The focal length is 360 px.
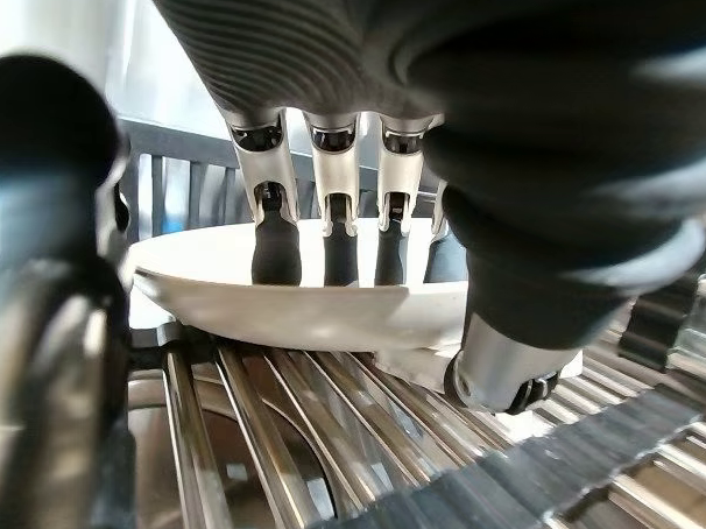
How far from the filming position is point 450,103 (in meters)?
0.056

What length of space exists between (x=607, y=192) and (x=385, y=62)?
0.124 feet

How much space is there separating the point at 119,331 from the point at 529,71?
0.135 metres

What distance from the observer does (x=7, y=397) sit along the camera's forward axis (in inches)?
3.26

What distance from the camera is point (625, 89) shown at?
0.042m

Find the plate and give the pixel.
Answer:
(311, 310)

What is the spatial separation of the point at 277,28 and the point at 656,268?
7.6 cm

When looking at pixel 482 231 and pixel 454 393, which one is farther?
pixel 454 393

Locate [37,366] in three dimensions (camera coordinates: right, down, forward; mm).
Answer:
(-81, 26, 93)

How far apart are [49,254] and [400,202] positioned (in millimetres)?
122

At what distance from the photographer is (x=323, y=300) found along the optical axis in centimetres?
12.3

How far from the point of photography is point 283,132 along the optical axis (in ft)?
0.416

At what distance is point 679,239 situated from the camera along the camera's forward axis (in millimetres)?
57

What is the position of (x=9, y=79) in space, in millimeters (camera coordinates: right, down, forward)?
(-99, -53, 109)

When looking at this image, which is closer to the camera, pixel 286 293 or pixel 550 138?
pixel 550 138

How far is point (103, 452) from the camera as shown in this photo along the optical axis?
0.317ft

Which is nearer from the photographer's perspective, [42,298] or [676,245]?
[676,245]

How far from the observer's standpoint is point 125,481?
99 millimetres
